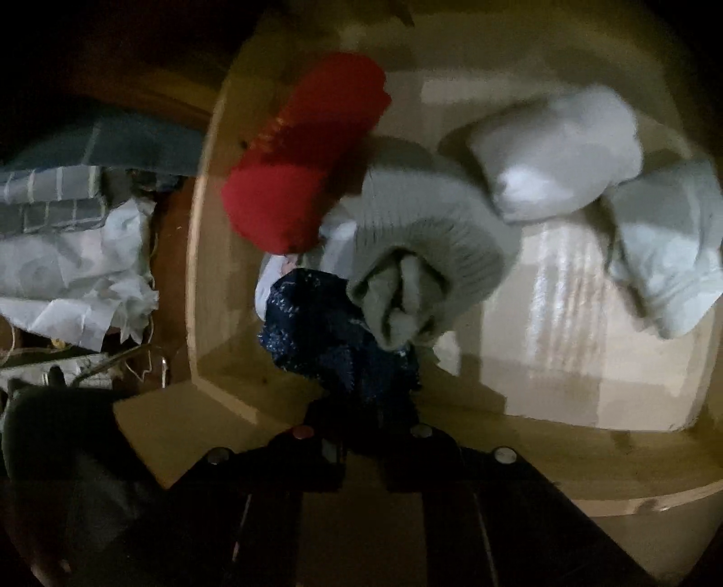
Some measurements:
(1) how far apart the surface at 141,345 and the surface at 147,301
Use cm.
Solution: 23.2 cm
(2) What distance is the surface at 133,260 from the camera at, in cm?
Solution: 72.9 cm
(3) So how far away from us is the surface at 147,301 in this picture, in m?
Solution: 0.782 m
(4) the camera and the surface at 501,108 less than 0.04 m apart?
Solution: No
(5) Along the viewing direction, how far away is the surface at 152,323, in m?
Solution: 0.858 m
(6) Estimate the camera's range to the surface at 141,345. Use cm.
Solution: 86.5 cm
